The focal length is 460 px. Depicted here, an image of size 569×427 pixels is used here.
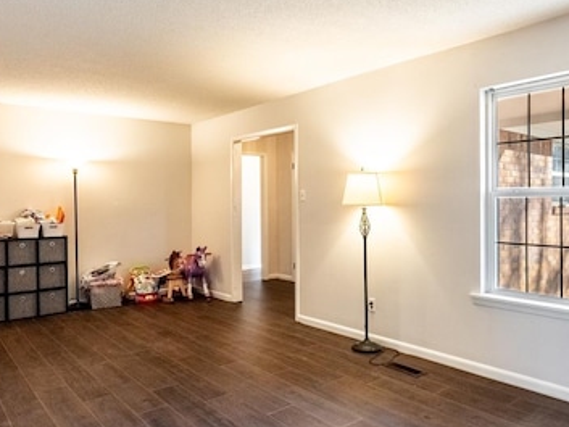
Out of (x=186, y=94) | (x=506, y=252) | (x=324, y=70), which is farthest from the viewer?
(x=186, y=94)

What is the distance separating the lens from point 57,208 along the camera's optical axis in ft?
19.4

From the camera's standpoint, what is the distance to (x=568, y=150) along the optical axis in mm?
2959

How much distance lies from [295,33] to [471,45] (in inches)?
52.0

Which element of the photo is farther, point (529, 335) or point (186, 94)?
point (186, 94)

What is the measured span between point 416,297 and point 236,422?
1800 millimetres

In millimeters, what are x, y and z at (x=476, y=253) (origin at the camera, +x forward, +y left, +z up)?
(3315, -1434, -298)

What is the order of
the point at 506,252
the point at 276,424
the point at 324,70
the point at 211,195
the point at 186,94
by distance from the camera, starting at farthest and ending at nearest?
the point at 211,195, the point at 186,94, the point at 324,70, the point at 506,252, the point at 276,424

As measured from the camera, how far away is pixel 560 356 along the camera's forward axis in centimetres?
288

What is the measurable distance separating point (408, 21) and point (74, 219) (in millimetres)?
4843

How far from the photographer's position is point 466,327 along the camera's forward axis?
133 inches

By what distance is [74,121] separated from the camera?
5.99m

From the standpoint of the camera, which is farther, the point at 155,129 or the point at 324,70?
the point at 155,129

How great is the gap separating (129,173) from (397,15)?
15.1 ft

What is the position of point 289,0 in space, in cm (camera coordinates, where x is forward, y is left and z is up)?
(268, -4, 126)

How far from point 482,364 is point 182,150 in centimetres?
507

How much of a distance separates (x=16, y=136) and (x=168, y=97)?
1.99 meters

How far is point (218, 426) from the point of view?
8.80 ft

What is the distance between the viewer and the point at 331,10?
2.81 meters

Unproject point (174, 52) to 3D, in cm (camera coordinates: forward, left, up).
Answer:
(363, 85, 127)

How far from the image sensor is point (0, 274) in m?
5.24

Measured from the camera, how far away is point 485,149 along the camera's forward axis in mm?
3317

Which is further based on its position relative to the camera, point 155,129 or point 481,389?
point 155,129
